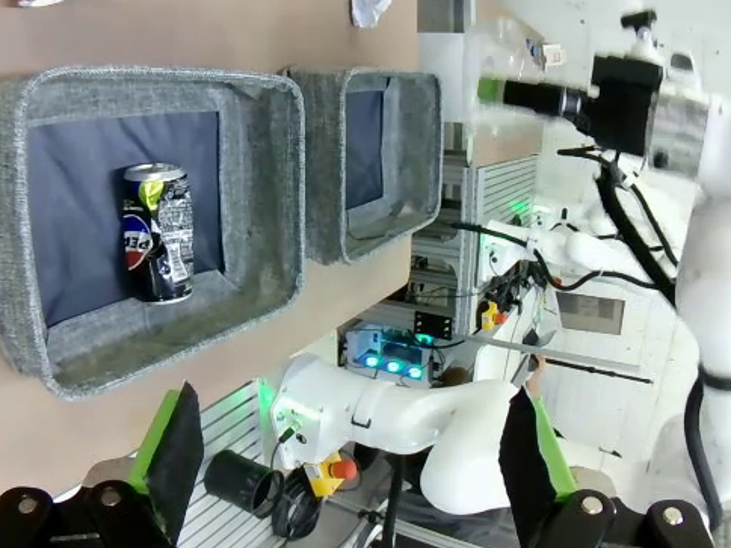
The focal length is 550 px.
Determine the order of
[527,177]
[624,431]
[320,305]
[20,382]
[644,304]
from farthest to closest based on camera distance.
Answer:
[624,431]
[644,304]
[527,177]
[320,305]
[20,382]

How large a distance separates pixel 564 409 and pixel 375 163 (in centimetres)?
301.8

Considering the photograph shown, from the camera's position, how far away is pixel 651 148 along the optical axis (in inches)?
16.53

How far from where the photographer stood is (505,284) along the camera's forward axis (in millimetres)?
2059

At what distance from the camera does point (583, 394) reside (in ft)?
10.596

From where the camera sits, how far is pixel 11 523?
0.266 ft

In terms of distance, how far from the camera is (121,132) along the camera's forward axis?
1.347ft

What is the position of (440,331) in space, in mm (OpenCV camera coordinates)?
(273, 208, 1980)

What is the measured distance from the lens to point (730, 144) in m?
0.377

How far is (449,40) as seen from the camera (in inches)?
65.06

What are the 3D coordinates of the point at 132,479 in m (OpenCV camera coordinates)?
(-0.047, 0.042, 0.100)

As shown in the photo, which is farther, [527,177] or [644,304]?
[644,304]

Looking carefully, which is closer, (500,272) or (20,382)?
(20,382)

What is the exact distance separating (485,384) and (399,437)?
0.161m

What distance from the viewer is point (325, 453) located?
0.942 metres

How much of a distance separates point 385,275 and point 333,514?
1.926 feet

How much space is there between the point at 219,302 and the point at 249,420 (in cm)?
39.7

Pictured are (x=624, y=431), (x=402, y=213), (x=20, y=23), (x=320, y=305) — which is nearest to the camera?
(x=20, y=23)

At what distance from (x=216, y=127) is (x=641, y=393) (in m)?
3.236

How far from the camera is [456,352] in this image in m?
2.036

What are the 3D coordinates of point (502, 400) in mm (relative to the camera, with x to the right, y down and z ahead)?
(212, 195, 816)

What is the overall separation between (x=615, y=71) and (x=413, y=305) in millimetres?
1616

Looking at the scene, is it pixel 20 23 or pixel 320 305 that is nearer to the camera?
pixel 20 23
